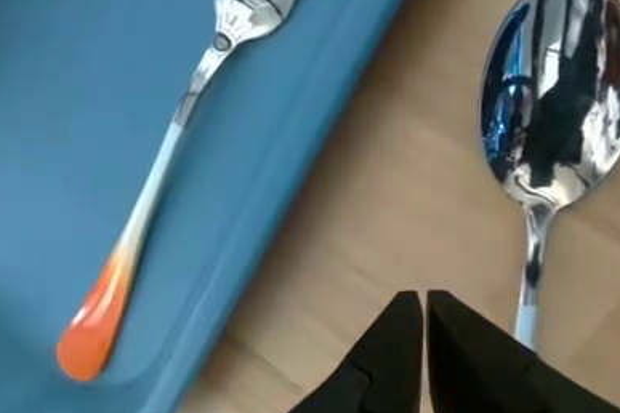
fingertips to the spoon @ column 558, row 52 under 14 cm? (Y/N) Y.
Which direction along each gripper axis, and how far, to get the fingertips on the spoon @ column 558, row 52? Right by 2.9 cm; up by 5.1 cm; forward by 2.6 cm.
